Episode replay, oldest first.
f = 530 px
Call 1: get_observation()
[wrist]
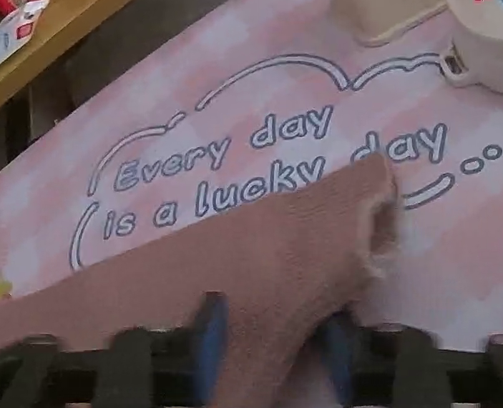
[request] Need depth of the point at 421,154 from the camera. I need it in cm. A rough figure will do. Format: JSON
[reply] {"answer_cm": 19}
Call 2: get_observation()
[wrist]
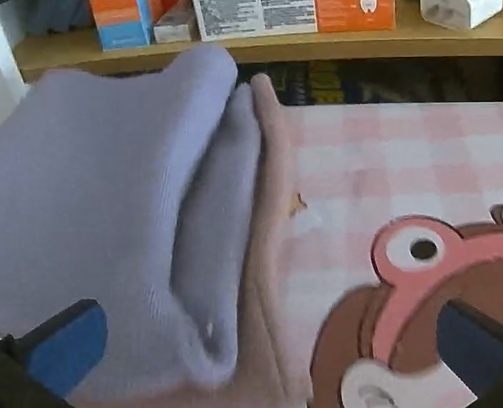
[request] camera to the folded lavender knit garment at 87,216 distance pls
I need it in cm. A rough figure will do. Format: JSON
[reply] {"answer_cm": 24}
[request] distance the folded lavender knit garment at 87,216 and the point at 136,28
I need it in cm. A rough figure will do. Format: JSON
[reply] {"answer_cm": 20}
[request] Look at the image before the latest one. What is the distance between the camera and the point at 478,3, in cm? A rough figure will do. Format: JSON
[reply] {"answer_cm": 17}
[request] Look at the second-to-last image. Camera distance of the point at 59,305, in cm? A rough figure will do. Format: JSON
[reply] {"answer_cm": 19}
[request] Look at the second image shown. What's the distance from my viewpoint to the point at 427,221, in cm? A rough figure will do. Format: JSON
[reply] {"answer_cm": 27}
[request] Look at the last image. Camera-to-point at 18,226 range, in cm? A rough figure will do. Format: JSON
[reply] {"answer_cm": 24}
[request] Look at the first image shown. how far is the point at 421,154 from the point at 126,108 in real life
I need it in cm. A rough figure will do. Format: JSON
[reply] {"answer_cm": 17}
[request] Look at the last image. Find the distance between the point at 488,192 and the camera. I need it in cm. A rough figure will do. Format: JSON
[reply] {"answer_cm": 27}
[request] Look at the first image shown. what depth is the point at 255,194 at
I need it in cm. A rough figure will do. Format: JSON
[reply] {"answer_cm": 21}
